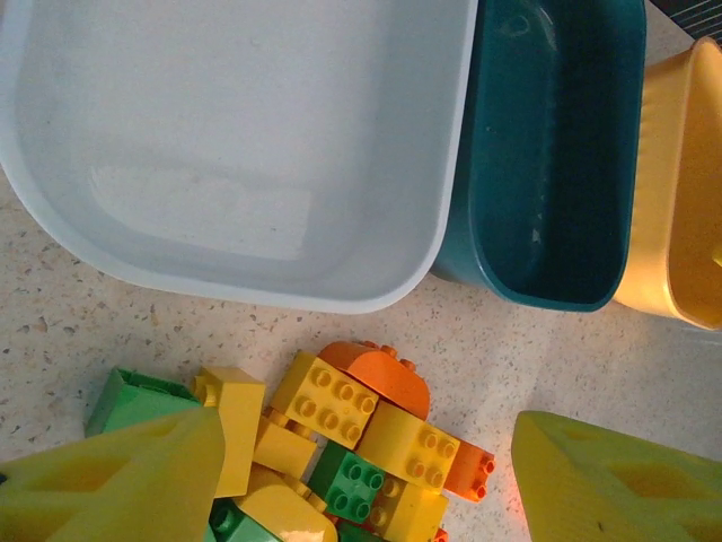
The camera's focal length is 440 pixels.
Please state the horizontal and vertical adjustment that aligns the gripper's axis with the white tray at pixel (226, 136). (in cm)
6.8 cm to the left; 3.5 cm up.
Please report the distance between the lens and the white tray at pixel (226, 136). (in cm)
About 20.7 cm.
